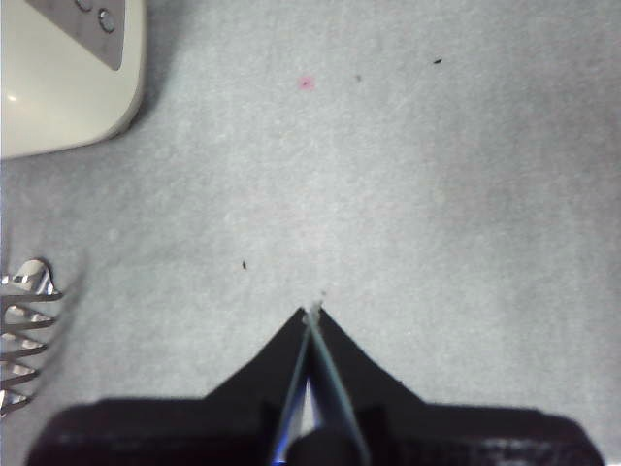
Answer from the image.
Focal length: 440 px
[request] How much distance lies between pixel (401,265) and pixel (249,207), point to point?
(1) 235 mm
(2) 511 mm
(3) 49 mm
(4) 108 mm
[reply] (4)
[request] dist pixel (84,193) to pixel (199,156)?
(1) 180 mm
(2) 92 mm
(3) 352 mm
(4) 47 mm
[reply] (2)
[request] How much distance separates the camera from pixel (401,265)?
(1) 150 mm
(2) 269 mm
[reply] (2)
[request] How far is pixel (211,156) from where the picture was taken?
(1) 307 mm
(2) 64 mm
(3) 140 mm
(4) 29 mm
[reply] (1)
